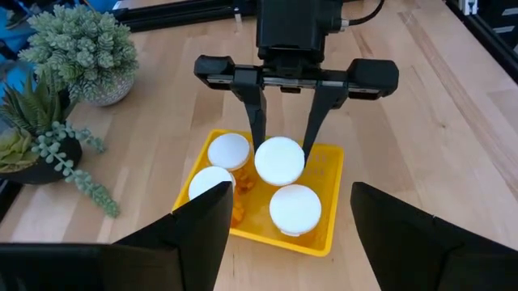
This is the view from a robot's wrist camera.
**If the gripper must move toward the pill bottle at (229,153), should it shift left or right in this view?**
left

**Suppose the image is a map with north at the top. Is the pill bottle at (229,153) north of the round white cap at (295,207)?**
yes

